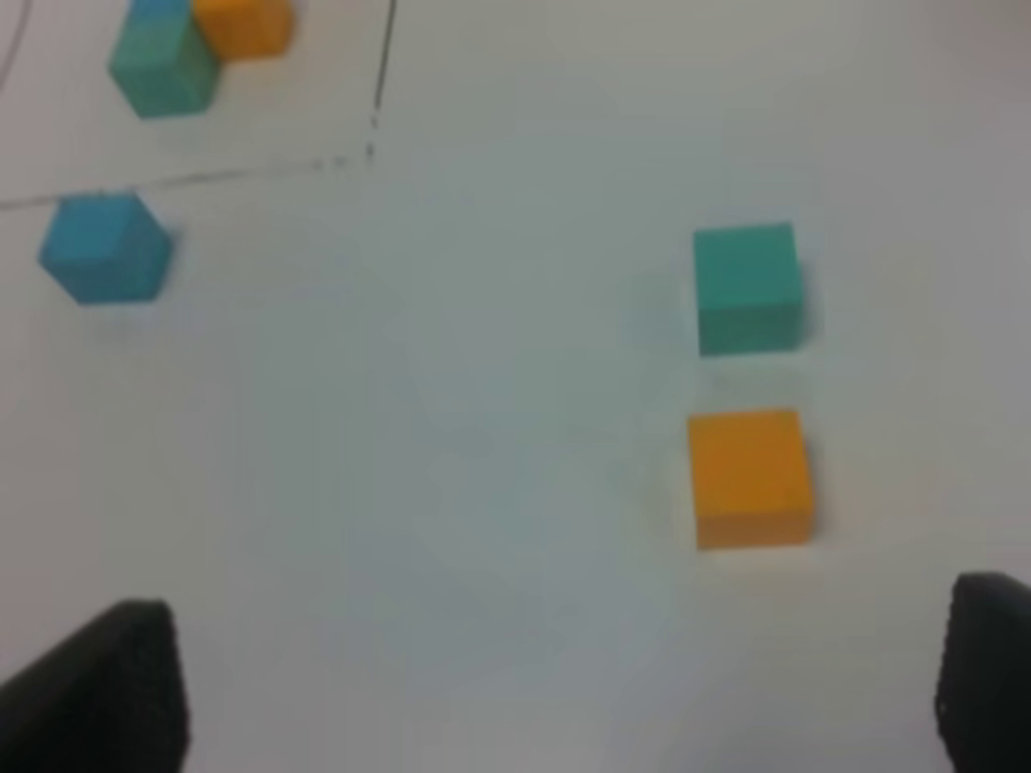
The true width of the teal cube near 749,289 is 39 mm.
